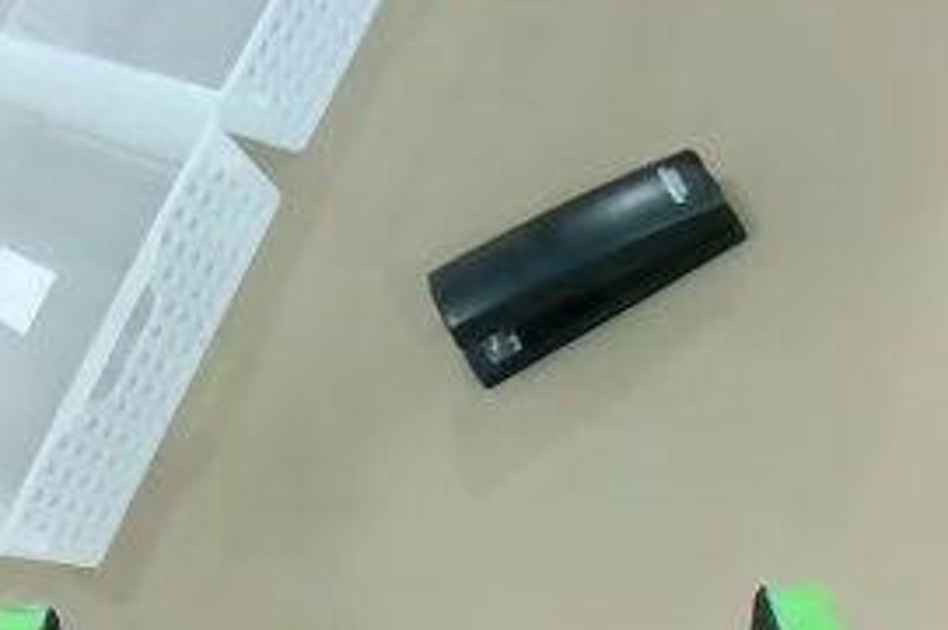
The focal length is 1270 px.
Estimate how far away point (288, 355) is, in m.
0.55
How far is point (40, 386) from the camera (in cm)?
61.2
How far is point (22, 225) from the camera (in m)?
0.66
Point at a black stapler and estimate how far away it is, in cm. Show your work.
Position in the image: (589, 267)
Endpoints: (453, 334), (717, 183)
Apparent size = sqrt((717 - 453)**2 + (334 - 183)**2) = 304 px
Physical size ~ 11.1 cm
Depth = focal length * physical size / apparent size = 1270 * 11.1 / 304 = 46.4 cm
